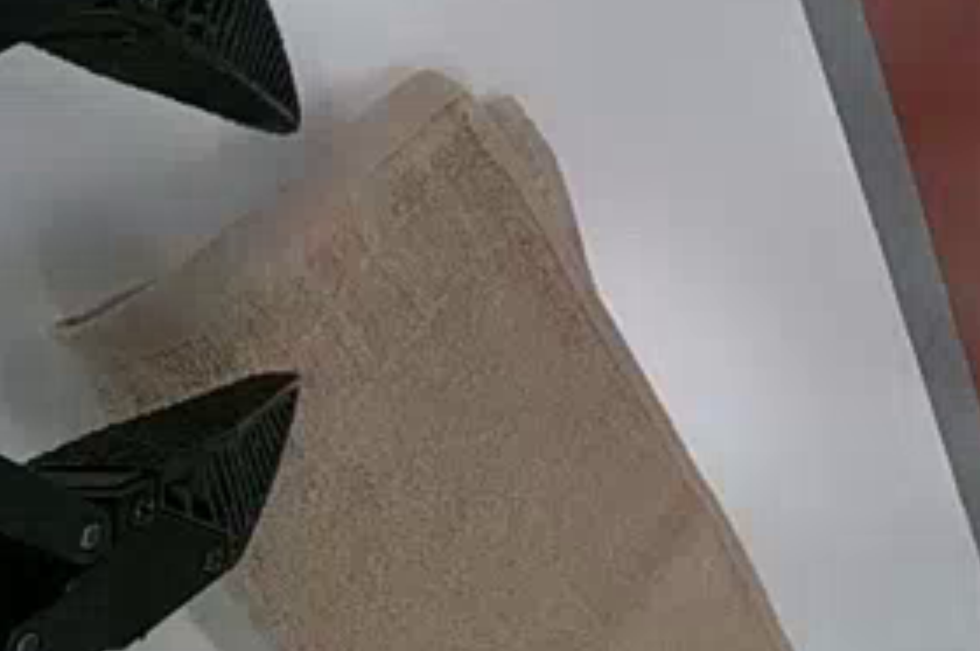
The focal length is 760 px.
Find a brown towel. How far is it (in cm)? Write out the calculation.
Pixel: (495, 537)
Endpoints: (254, 614), (629, 357)
Size in pixels = √((629 − 254)² + (614 − 357)²) = 455 px
True size ≈ 16.5 cm
Depth = focal length × true size / size in pixels = 760 × 16.5 / 455 = 27.6 cm
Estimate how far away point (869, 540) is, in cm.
46.4
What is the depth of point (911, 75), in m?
2.209
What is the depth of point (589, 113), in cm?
31.6
